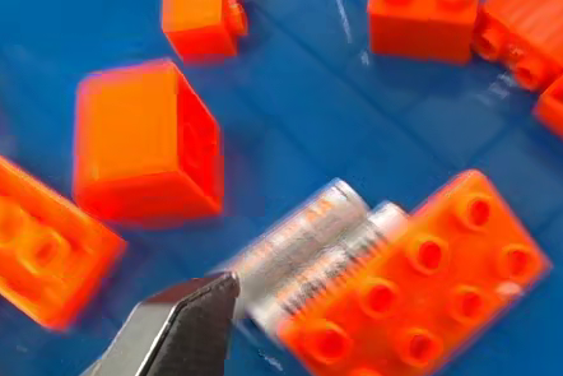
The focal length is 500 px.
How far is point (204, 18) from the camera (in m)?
0.15
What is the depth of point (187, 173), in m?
0.13
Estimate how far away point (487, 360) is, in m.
0.13
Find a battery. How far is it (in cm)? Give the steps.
Location: (387, 219)
Opposite edges: (259, 326), (396, 206)
Size in pixels = √((396 - 259)² + (326 - 206)²) = 182 px
Actual size ≈ 4.5 cm
Distance = focal length × actual size / size in pixels = 500 × 4.5 / 182 = 12.4 cm
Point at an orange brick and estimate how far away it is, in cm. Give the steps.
Location: (373, 339)
Opposite edges: (380, 254), (461, 347)
Size in pixels = √((461 - 380)² + (347 - 254)²) = 123 px
Actual size ≈ 2.9 cm
Distance = focal length × actual size / size in pixels = 500 × 2.9 / 123 = 11.8 cm
